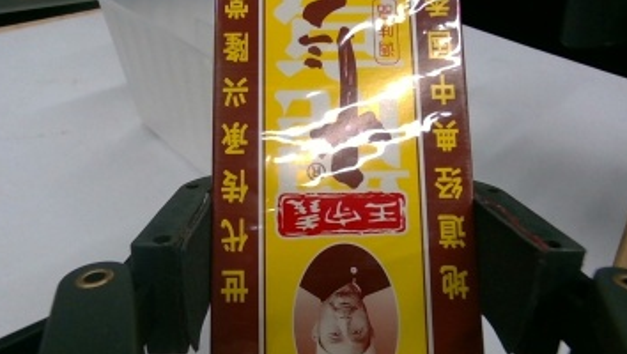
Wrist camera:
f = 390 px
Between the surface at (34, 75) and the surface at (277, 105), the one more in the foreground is the surface at (277, 105).
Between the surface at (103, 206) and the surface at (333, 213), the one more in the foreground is the surface at (333, 213).
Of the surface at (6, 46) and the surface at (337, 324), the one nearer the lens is the surface at (337, 324).
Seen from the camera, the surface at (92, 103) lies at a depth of 28.6 centimeters.
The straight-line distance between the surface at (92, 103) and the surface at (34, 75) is 6.8 centimeters.
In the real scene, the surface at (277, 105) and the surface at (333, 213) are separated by 2.7 centimeters, point to point.
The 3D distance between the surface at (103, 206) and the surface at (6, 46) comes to 23.2 centimeters.
